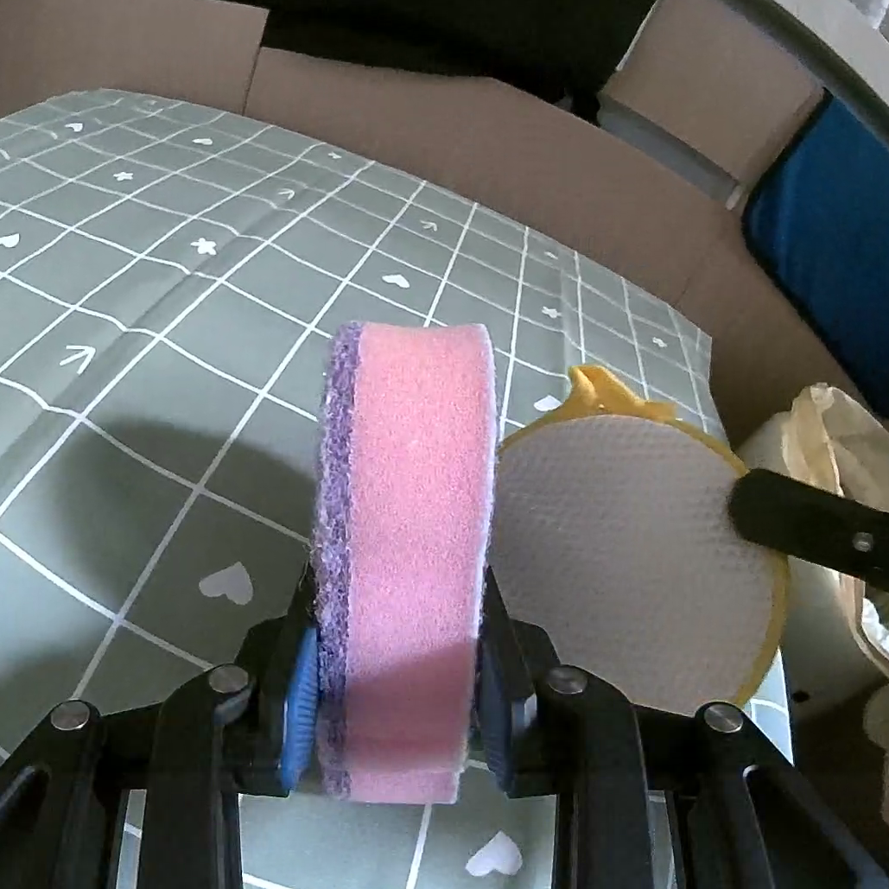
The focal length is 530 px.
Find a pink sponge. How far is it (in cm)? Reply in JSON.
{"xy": [406, 546], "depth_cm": 9.1}
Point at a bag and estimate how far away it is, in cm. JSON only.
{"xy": [851, 460], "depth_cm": 34.9}
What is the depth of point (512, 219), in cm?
42.7
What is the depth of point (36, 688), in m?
0.098
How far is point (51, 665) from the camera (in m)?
0.104
